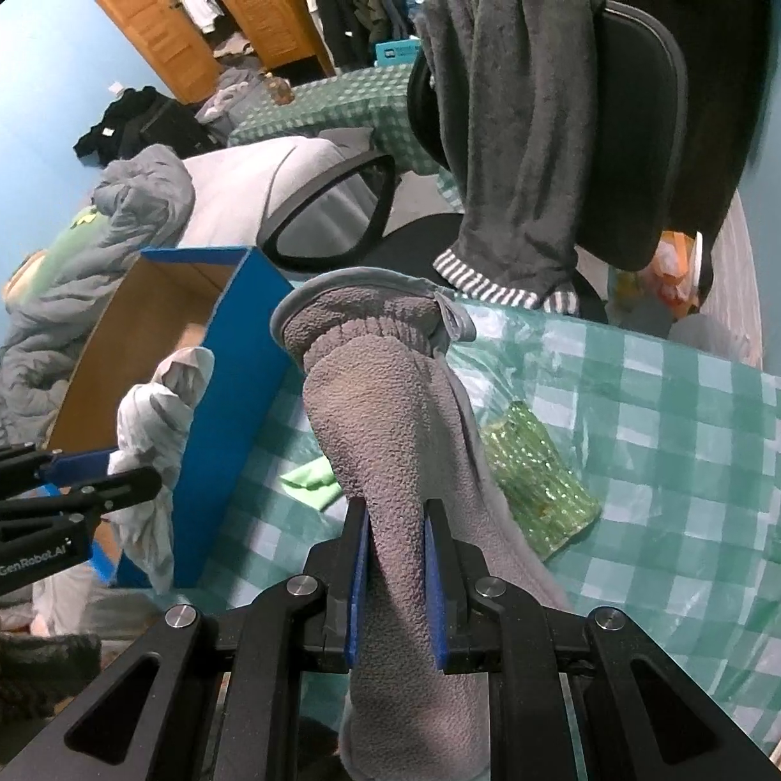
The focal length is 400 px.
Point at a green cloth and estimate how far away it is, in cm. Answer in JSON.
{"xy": [312, 483], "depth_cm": 31.8}
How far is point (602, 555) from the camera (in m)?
0.24
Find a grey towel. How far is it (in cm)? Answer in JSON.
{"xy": [504, 131], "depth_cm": 42.0}
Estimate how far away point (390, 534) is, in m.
0.11
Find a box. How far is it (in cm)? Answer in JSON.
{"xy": [156, 310], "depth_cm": 42.1}
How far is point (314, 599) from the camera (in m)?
0.07
